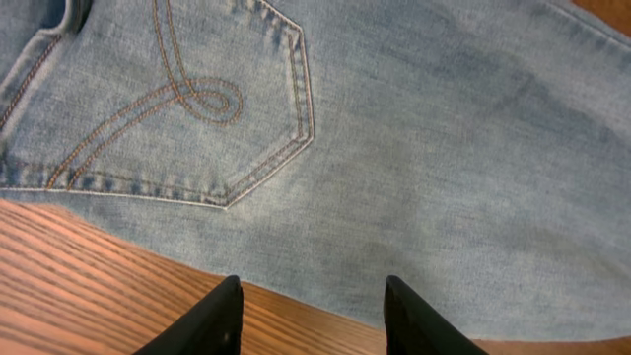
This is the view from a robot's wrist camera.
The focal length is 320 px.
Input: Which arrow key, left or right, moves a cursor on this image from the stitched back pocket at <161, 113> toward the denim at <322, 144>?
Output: right
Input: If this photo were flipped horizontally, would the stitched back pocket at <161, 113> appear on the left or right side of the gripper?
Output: right
